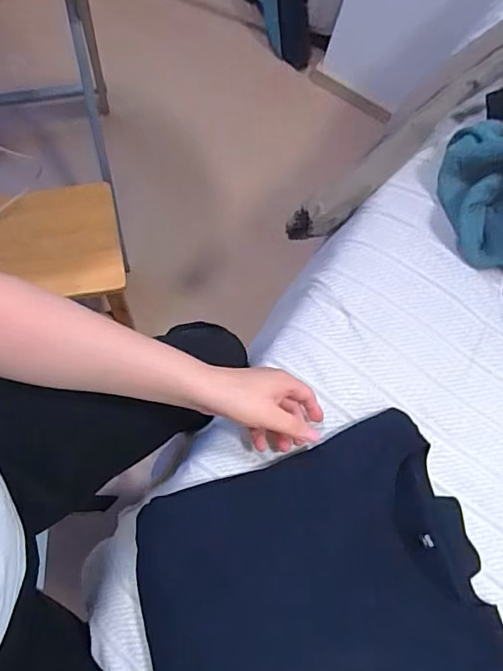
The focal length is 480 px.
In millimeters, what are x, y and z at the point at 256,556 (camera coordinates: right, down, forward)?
(4, 235, 468)

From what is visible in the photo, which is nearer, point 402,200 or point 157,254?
point 402,200

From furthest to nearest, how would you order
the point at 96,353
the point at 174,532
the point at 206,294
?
the point at 206,294 > the point at 174,532 > the point at 96,353

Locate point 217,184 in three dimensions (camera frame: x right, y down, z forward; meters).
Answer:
(-0.102, -0.370, 1.321)

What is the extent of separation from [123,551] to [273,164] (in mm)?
1519

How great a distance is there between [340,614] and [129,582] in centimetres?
22.5

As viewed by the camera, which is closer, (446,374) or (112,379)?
(112,379)

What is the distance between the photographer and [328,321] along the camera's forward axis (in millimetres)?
621

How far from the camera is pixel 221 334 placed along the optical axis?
65.2 cm

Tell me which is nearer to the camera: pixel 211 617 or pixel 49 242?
pixel 211 617

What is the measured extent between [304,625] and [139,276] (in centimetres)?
102.9

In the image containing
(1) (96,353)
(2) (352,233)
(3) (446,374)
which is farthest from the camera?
(2) (352,233)

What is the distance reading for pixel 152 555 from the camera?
1.490 feet

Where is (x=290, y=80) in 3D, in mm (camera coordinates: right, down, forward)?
(95, -738, 1619)

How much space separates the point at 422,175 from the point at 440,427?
13.78 inches

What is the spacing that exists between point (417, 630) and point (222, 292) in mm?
972

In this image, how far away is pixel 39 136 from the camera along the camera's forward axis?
1.378m

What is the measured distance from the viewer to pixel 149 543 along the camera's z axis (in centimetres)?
45.8

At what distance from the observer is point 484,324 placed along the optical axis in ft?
2.089

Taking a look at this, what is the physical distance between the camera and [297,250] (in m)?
1.275

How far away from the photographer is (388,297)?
0.638 metres

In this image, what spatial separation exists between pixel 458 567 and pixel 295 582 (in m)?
0.178

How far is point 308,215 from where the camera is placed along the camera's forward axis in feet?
2.367
